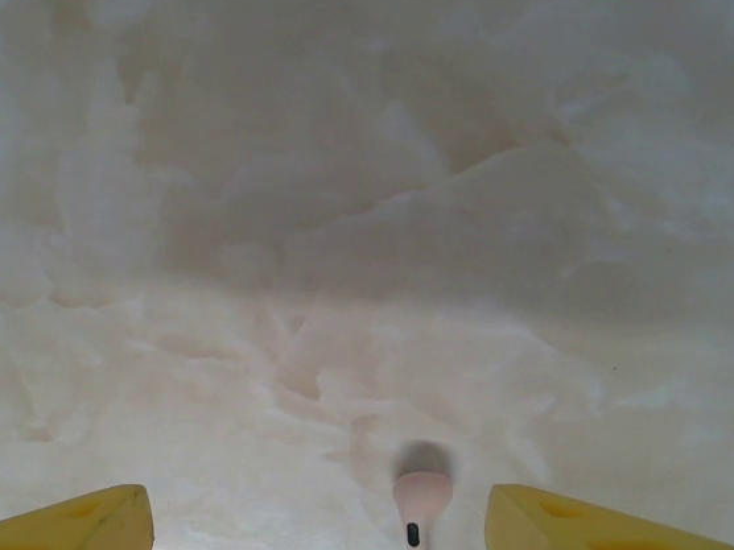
Should the end effector go left or right so it's aligned with the pale pink earbud at x=423, y=493?
Answer: right
The pale pink earbud at x=423, y=493: how far in front of the fingers, along the direction the hand points (cm)? Just the number.
Answer: 3.8
